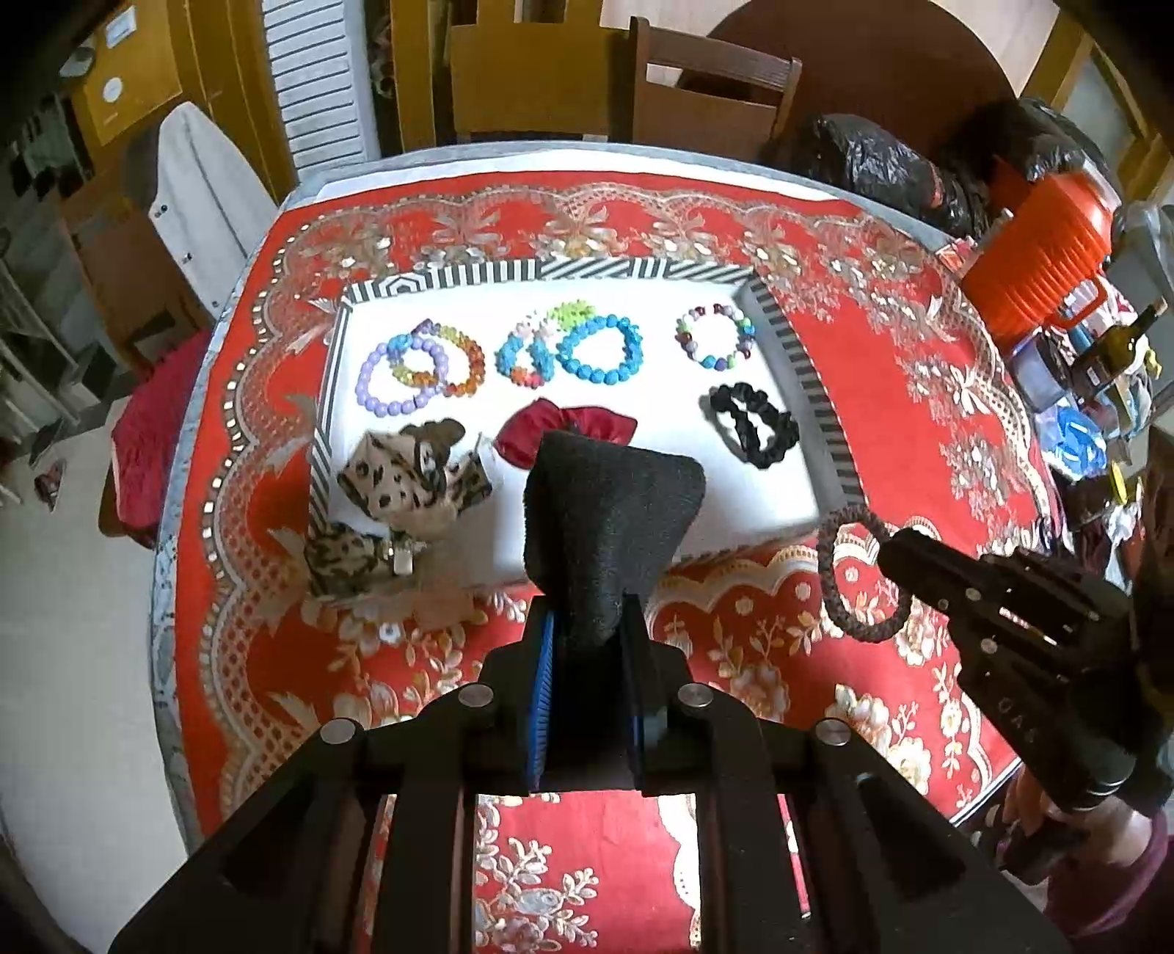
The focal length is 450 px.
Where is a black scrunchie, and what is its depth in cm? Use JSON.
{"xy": [756, 426], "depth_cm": 27.8}
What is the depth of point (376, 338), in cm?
29.5
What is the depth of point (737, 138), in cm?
72.2
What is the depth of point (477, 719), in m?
0.073
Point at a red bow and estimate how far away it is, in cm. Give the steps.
Pixel: (514, 441)
Edges: (494, 444), (616, 413)
Span in the image = sqrt((616 - 494)**2 + (444 - 413)**2) = 126 px
Physical span ~ 7.8 cm
Distance from the camera = focal length * physical span / span in the image = 450 * 7.8 / 126 = 27.9 cm
